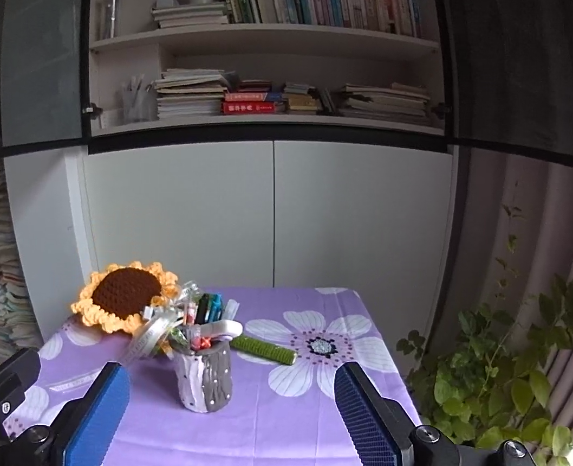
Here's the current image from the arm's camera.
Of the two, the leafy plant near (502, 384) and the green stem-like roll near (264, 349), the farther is the leafy plant.
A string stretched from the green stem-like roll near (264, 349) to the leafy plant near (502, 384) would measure 52.3 cm.
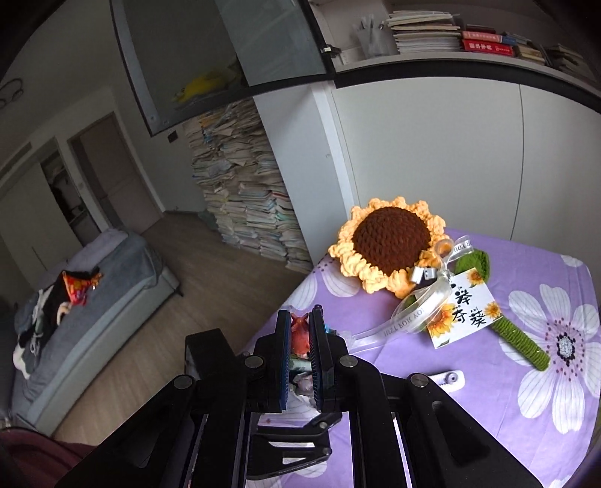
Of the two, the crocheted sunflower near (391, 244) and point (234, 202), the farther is point (234, 202).
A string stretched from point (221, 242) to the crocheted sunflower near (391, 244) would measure 166.3 cm.
